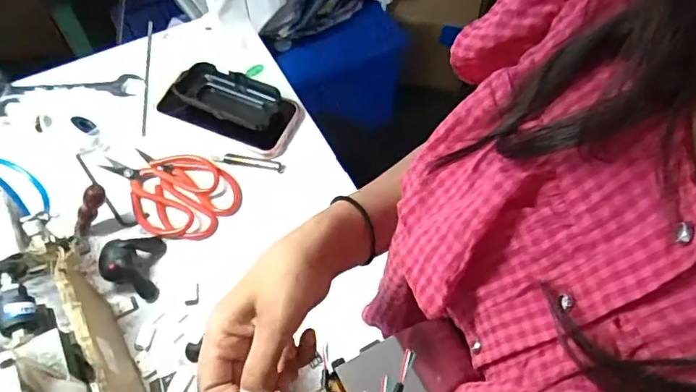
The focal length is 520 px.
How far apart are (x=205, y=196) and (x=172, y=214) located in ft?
0.122

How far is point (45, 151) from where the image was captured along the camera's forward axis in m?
0.552

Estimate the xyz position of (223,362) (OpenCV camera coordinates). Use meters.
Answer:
(-0.075, 0.100, 0.312)

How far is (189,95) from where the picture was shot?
57.1 centimetres

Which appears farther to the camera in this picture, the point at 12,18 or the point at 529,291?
the point at 12,18

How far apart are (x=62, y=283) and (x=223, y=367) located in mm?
150

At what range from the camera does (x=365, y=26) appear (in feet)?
3.754

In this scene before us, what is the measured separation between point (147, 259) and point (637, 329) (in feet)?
1.355

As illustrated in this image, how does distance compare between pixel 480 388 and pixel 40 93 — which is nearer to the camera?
pixel 480 388

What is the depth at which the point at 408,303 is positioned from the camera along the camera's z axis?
370mm

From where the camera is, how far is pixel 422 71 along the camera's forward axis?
4.152 ft

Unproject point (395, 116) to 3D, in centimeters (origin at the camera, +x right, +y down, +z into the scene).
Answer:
(11.8, -19.8, 130.1)

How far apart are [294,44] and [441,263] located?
0.911 metres

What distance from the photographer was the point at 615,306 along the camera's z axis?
223 millimetres

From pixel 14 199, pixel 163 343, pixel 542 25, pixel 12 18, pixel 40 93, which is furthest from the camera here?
pixel 12 18

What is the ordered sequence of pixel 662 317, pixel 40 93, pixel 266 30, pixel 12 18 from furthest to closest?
pixel 12 18
pixel 266 30
pixel 40 93
pixel 662 317

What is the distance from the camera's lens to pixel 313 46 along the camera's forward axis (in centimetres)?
111.6

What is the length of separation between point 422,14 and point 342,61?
0.775 feet

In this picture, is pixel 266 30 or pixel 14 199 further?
pixel 266 30

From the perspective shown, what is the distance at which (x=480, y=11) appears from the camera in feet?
3.989

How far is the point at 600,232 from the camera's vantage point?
237mm

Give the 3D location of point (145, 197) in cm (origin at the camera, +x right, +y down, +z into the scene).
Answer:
(-20.0, 0.1, 51.4)

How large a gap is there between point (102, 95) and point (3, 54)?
1051 mm
